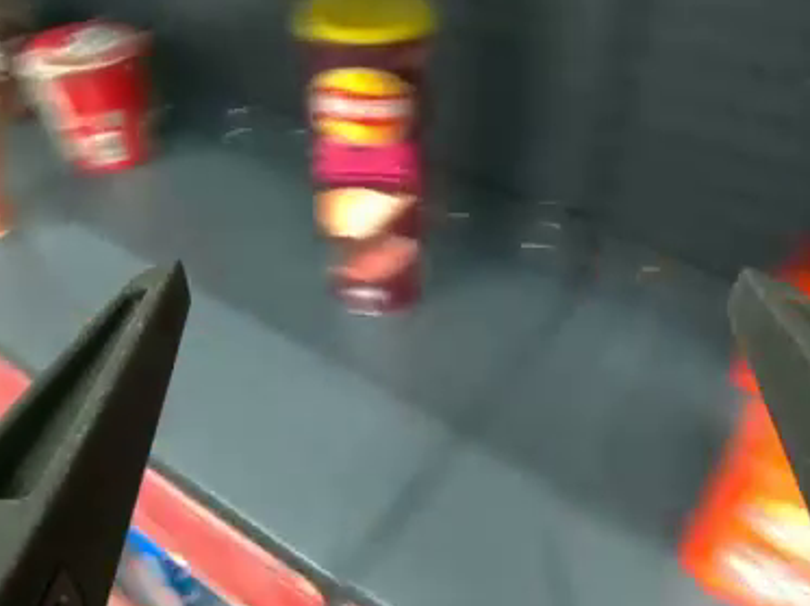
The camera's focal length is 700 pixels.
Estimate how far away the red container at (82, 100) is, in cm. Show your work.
True size ≈ 12.6 cm
Endpoints: (82, 22), (82, 168)
Apparent size = 168 - 22 = 146 px
Distance = focal length × true size / apparent size = 700 × 12.6 / 146 = 60.4 cm
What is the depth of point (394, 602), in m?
0.342
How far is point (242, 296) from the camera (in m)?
0.511
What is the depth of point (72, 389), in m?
0.091
